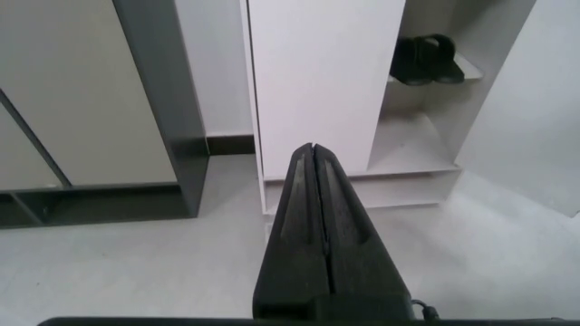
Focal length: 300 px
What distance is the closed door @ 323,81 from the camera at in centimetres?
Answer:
around 54.1 cm
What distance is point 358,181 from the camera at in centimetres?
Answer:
around 82.4 cm
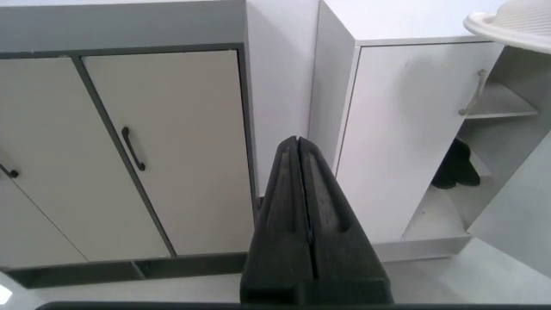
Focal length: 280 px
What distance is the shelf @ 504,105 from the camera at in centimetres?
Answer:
around 67.0 cm
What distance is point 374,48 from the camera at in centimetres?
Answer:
around 44.6 cm
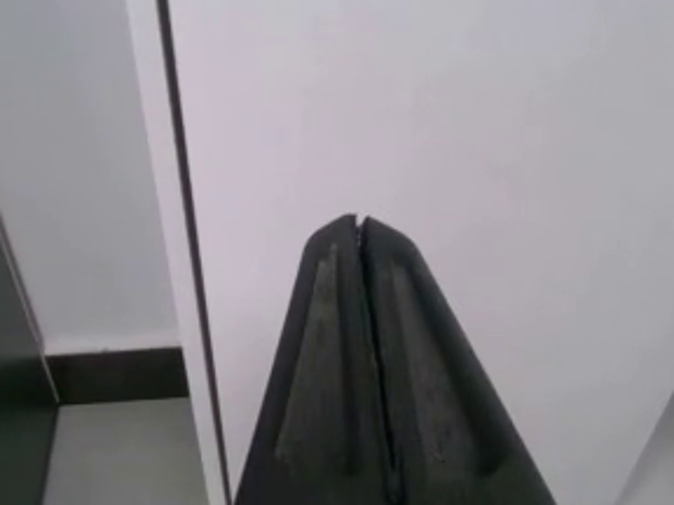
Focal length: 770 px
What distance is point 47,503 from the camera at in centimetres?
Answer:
around 67.5 cm
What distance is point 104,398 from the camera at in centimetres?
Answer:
around 75.7 cm
